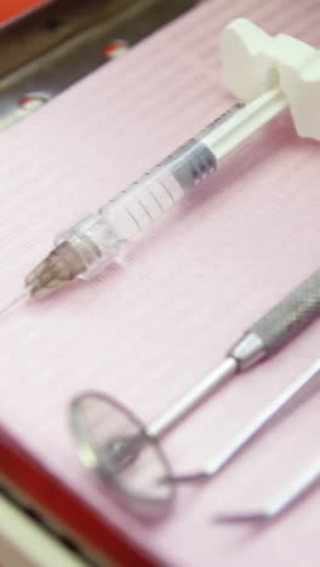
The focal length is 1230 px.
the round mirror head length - 0.023 m
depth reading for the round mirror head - 0.194 m
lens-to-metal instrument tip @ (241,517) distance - 0.191 m
